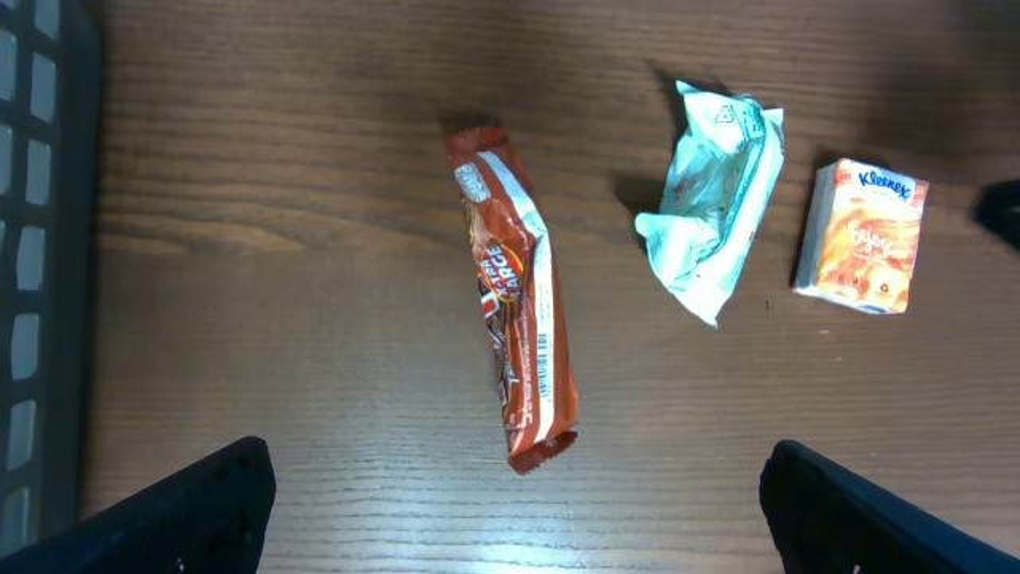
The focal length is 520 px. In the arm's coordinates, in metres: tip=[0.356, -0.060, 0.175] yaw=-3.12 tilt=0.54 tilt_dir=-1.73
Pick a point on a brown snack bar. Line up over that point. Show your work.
Brown snack bar: at (507, 233)
Where the gripper would land: (475, 375)
Gap right in the picture ≈ 0.013 m
Gap up in the picture ≈ 0.072 m
Picture right, in the arm's axes = (cos(yaw), sin(yaw)) = (cos(-3.12), sin(-3.12)) = (-1.000, -0.022)
Picture up, in the arm's axes = (-sin(yaw), cos(yaw)) = (0.022, -1.000)
Move = gap right × picture right + gap up × picture up = 0.013 × (-1.000, -0.022) + 0.072 × (0.022, -1.000) = (-0.011, -0.072) m
Target = tip + move = (0.356, -0.060) + (-0.011, -0.072) = (0.345, -0.132) m
Length of the move = √((-0.011)² + (-0.072)²) = 0.073 m
Lined up to begin with (within 0.02 m)? 0.073 ≥ 0.02, so no
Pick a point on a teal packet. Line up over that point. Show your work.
Teal packet: at (727, 158)
Where the gripper would land: (475, 375)
Gap right in the picture ≈ 0.121 m
Gap up in the picture ≈ 0.110 m
Picture right, in the arm's axes = (cos(yaw), sin(yaw)) = (cos(-3.12), sin(-3.12)) = (-1.000, -0.022)
Picture up, in the arm's axes = (-sin(yaw), cos(yaw)) = (0.022, -1.000)
Move = gap right × picture right + gap up × picture up = 0.121 × (-1.000, -0.022) + 0.110 × (0.022, -1.000) = (-0.119, -0.113) m
Target = tip + move = (0.356, -0.060) + (-0.119, -0.113) = (0.237, -0.173) m
Length of the move = √((-0.119)² + (-0.113)²) = 0.164 m
Lined up to begin with (within 0.02 m)? 0.164 ≥ 0.02, so no
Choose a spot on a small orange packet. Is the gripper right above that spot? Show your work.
Small orange packet: at (863, 233)
Where the gripper would land: (475, 375)
Gap right in the picture ≈ 0.202 m
Gap up in the picture ≈ 0.077 m
Picture right, in the arm's axes = (cos(yaw), sin(yaw)) = (cos(-3.12), sin(-3.12)) = (-1.000, -0.022)
Picture up, in the arm's axes = (-sin(yaw), cos(yaw)) = (0.022, -1.000)
Move = gap right × picture right + gap up × picture up = 0.202 × (-1.000, -0.022) + 0.077 × (0.022, -1.000) = (-0.200, -0.081) m
Target = tip + move = (0.356, -0.060) + (-0.200, -0.081) = (0.156, -0.141) m
Length of the move = √((-0.200)² + (-0.081)²) = 0.216 m
Lined up (within 0.02 m)? 0.216 ≥ 0.02, so no
